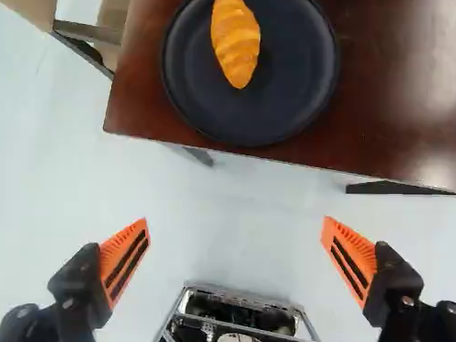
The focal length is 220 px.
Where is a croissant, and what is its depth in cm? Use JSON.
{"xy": [235, 32], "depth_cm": 28.2}
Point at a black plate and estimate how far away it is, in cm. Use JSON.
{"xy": [290, 87], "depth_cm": 32.3}
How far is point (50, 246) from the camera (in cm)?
103.1
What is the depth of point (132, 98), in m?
0.33
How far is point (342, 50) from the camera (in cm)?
32.8
